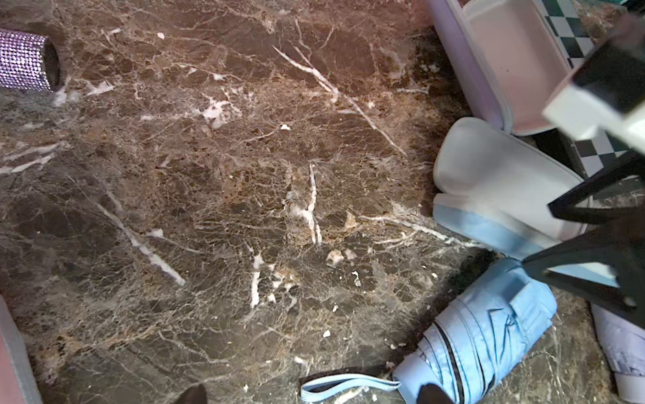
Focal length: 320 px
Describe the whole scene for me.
A brown marble-look surface with white veins fills most of the view, mostly clear in the middle. A folded light blue umbrella with a wrist strap lies near the bottom, with pale containers and a black and white checkered item toward the upper right. A sparkly purple object pokes in at the upper left, and black gripper parts show at the right and bottom edges.
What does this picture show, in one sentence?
A gripper camera view of a brown veined marble-look surface with a folded light blue umbrella, some pastel containers and a sparkly purple object around the edges.
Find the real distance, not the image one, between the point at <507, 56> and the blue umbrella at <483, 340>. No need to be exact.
0.33 m
